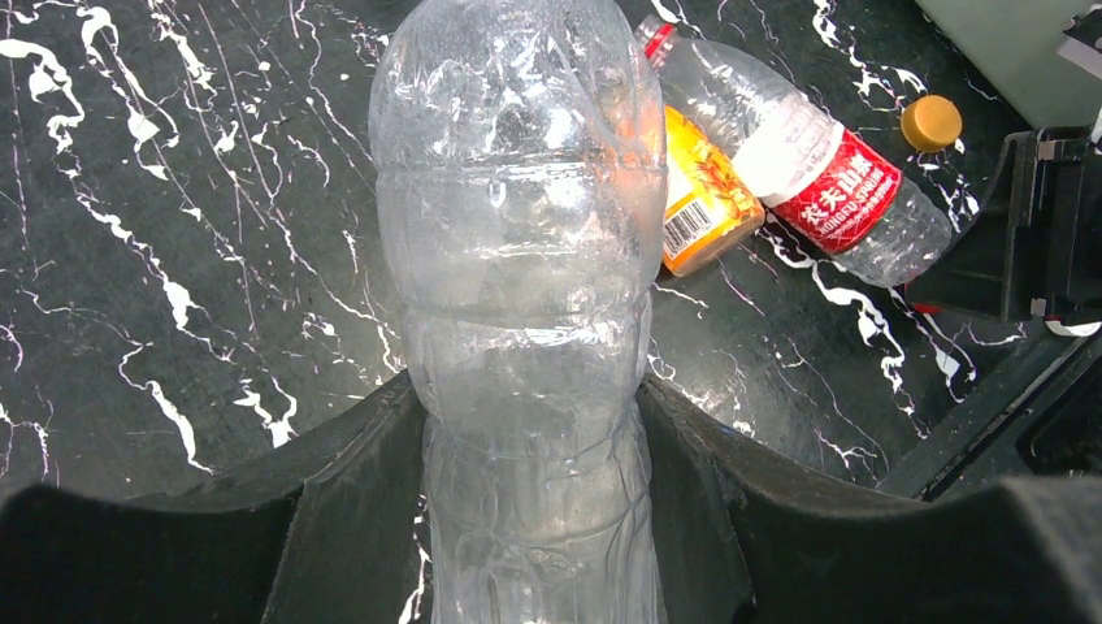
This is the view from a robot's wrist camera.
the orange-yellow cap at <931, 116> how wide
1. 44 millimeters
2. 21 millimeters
1. 44 millimeters
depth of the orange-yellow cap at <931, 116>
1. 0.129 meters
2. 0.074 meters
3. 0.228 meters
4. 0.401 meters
4. 0.401 meters
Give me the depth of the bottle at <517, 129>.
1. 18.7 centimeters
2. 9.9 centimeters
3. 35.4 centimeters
2. 9.9 centimeters
